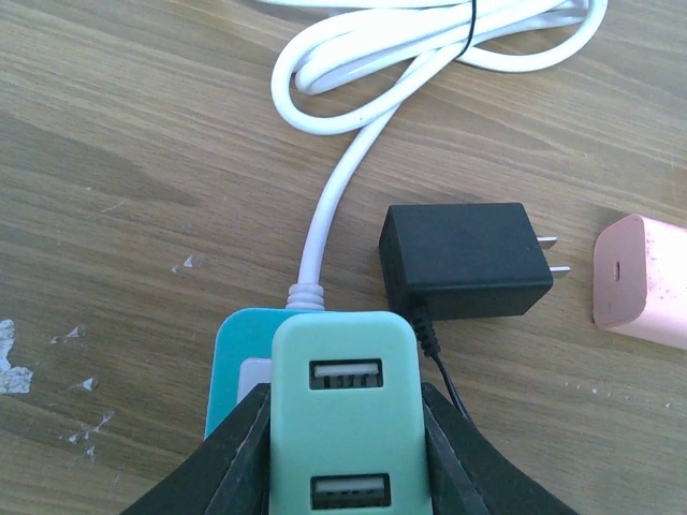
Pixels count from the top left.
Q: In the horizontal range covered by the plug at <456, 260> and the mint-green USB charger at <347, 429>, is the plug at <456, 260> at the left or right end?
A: Right.
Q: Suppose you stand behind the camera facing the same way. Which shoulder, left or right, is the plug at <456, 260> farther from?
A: Left.
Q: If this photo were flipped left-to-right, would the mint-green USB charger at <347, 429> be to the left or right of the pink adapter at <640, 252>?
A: Right.
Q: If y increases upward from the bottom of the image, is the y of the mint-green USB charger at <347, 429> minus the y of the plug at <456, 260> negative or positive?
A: Negative.
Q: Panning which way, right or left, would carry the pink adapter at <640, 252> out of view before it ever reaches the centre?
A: Left.
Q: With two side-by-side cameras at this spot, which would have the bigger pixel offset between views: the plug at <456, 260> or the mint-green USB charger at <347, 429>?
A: The mint-green USB charger.
